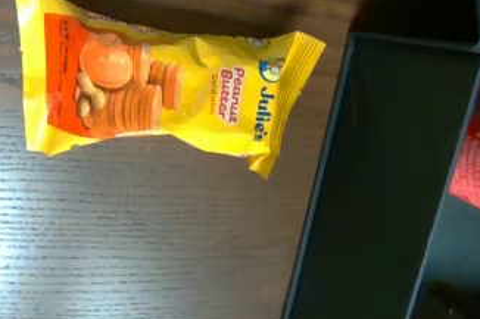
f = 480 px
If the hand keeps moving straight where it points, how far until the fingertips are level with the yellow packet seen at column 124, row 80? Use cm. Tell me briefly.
About 10.4 cm.
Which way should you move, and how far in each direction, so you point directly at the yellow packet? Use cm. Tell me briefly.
2.4 cm left and 0.9 cm up in the gripper frame.
